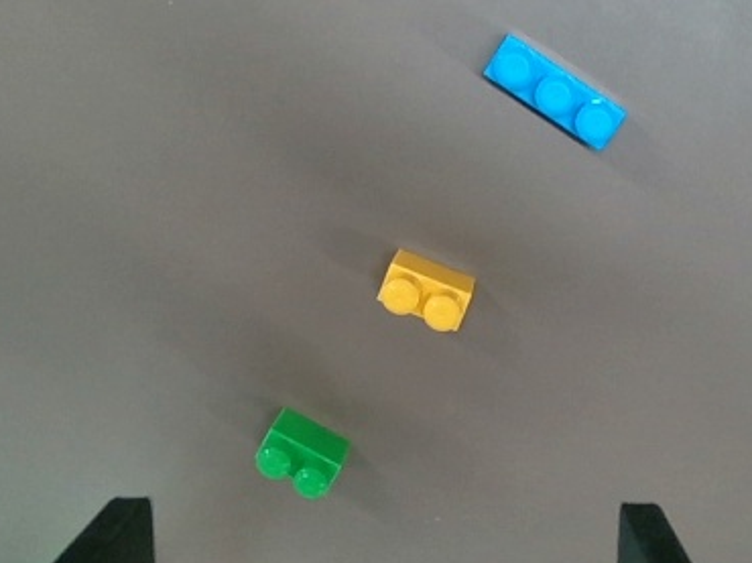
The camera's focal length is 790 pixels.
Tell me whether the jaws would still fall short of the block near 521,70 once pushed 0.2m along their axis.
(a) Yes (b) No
(a)
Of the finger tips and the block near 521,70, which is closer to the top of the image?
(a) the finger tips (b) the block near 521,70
(b)
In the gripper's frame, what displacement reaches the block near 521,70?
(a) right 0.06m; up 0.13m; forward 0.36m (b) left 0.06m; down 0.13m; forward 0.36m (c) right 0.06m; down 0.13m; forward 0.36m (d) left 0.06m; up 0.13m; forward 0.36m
(a)
